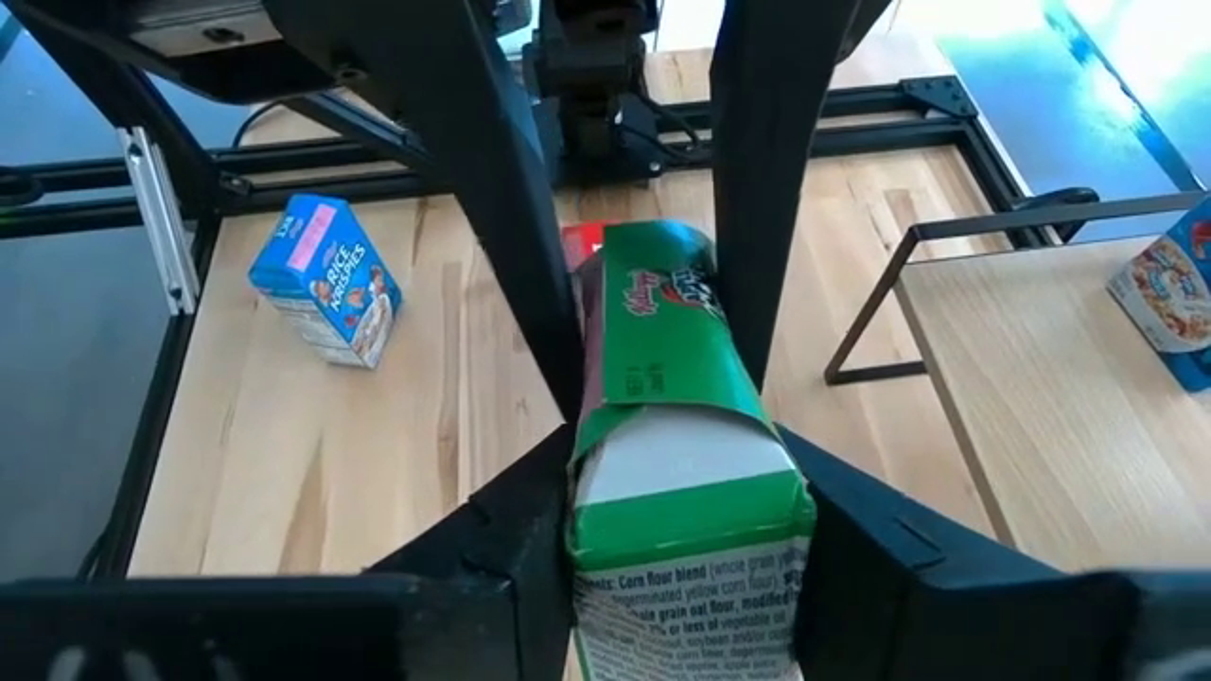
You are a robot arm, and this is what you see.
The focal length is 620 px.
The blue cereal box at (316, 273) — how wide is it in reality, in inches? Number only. 3.2
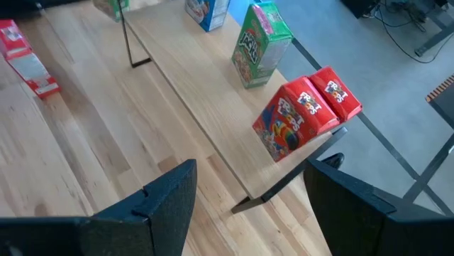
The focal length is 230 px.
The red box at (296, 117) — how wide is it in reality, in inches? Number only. 2.8
